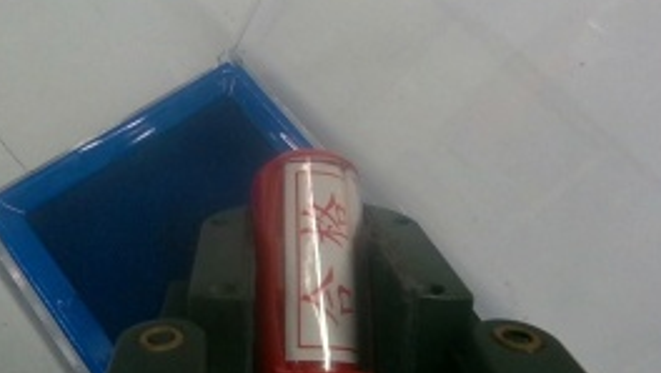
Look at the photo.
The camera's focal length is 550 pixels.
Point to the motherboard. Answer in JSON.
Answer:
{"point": null}
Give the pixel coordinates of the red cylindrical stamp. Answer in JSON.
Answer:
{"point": [311, 281]}
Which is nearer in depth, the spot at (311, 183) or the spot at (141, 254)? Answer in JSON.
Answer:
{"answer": "spot at (311, 183)"}
